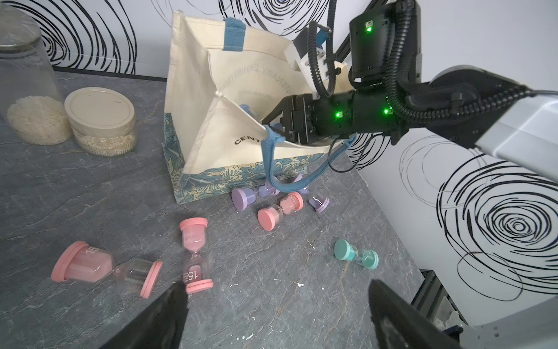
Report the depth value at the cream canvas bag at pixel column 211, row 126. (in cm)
23.4 centimeters
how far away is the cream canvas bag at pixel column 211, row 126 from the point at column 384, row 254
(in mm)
562 millimeters
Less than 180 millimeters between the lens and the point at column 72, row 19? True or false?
false
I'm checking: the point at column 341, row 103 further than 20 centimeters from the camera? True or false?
true
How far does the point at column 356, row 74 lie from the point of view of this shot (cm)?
23.0 centimeters
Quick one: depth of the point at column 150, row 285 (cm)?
24.7 centimeters
